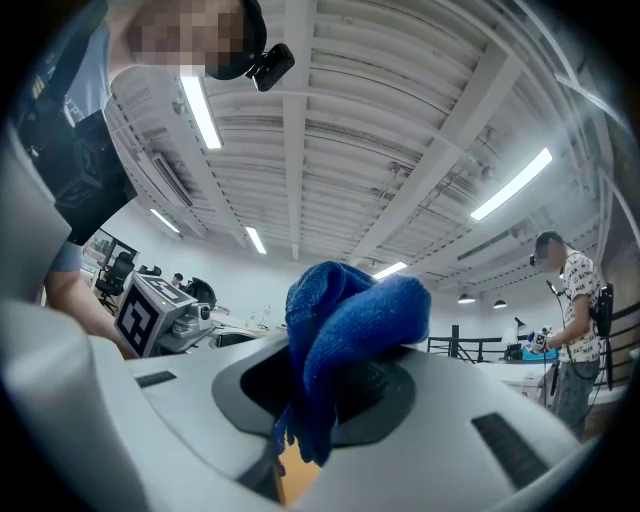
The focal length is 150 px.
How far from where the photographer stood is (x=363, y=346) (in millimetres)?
67

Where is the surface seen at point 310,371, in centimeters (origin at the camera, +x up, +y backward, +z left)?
(-6.2, -7.0, 0.5)

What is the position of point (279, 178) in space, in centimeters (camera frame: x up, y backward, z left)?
(118.8, -215.4, 61.9)

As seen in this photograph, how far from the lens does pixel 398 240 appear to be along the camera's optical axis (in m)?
2.906

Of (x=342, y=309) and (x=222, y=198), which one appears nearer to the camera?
(x=342, y=309)

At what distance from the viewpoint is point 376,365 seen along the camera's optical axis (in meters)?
0.064

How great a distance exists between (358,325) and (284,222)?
3.305 meters

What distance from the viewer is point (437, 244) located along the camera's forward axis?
2.710m

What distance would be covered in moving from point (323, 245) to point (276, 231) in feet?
3.937

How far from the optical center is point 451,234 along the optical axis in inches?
92.22

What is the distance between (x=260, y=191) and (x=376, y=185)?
6.290ft

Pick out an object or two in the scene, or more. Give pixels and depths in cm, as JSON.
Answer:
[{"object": "cloth", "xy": [345, 335], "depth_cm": 6.9}]

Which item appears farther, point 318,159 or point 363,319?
point 318,159

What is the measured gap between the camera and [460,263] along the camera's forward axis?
2.865 meters

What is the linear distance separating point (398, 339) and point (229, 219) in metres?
3.812

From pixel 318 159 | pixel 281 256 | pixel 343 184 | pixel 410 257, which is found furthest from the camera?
pixel 281 256

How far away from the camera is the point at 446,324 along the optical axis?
3372mm

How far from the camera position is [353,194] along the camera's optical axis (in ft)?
7.048
